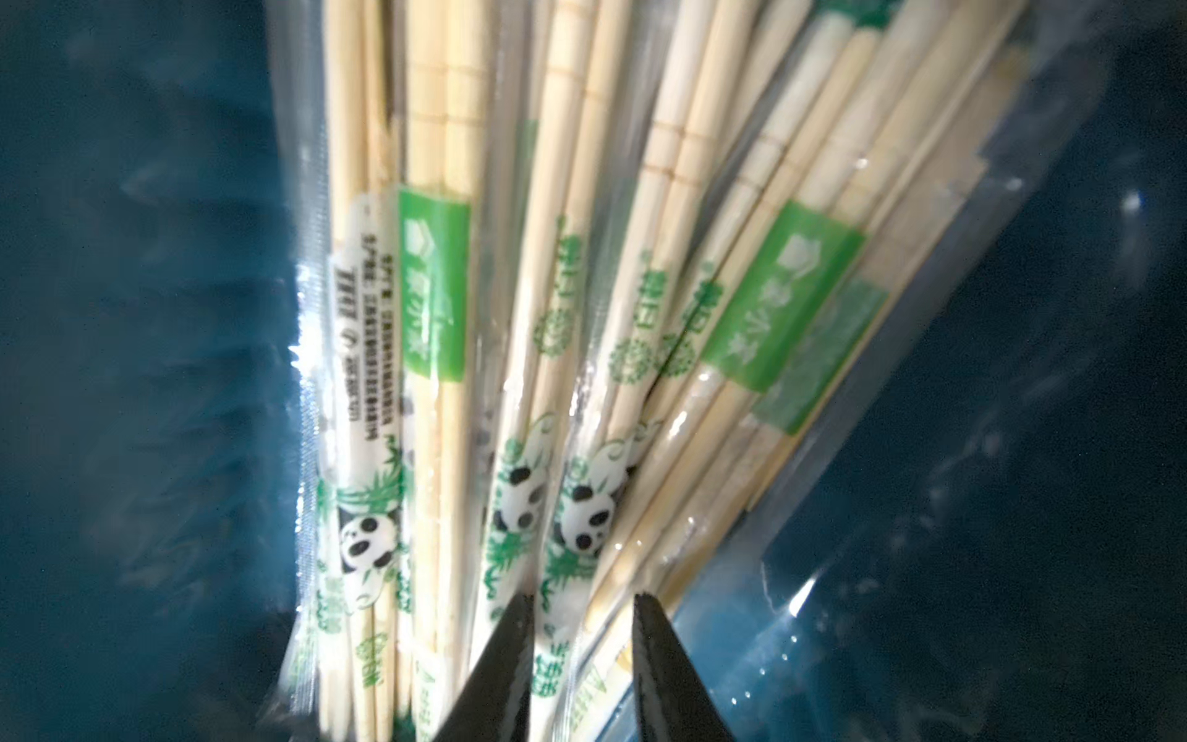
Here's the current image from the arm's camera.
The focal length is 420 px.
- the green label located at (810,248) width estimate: 1.2 cm
